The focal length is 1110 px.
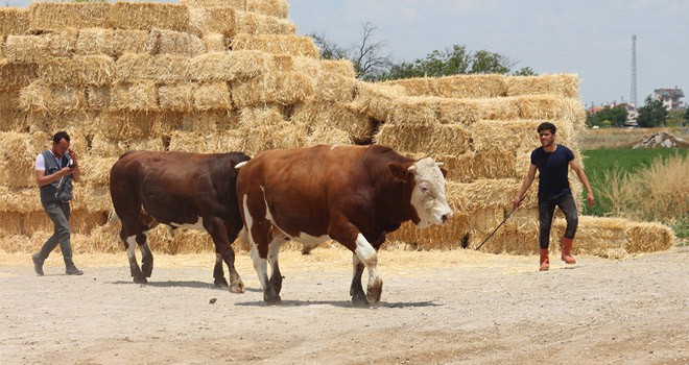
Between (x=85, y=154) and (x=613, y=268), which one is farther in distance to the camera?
(x=85, y=154)

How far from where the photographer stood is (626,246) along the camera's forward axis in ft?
58.7

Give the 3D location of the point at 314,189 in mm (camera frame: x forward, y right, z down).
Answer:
(11719, -313, 71)

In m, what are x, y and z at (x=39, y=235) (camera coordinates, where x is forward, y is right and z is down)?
(19.75, -5.42, 0.94)

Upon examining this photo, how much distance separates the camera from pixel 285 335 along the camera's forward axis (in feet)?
32.0

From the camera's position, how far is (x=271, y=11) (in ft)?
82.5

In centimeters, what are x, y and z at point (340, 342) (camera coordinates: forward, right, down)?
(920, -3, 132)

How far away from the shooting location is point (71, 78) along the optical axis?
19.4 meters

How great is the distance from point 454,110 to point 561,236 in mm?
2720

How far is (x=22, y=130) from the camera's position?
19797mm

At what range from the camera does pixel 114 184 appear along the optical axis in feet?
51.2

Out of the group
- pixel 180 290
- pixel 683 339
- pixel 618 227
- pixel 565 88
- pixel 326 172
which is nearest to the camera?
pixel 683 339

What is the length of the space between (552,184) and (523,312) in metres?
4.40

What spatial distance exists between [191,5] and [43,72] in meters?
5.32

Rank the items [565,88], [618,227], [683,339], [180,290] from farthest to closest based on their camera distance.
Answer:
[565,88] > [618,227] > [180,290] > [683,339]

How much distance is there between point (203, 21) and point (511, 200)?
7.42 metres

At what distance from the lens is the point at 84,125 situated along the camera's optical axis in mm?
19516

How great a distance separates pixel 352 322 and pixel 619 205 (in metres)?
13.6

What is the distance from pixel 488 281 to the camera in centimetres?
1391

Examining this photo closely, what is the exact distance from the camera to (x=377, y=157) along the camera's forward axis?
11.7 m

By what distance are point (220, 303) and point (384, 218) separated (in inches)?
84.3

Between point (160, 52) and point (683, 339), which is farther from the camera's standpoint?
point (160, 52)

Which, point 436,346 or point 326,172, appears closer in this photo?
point 436,346
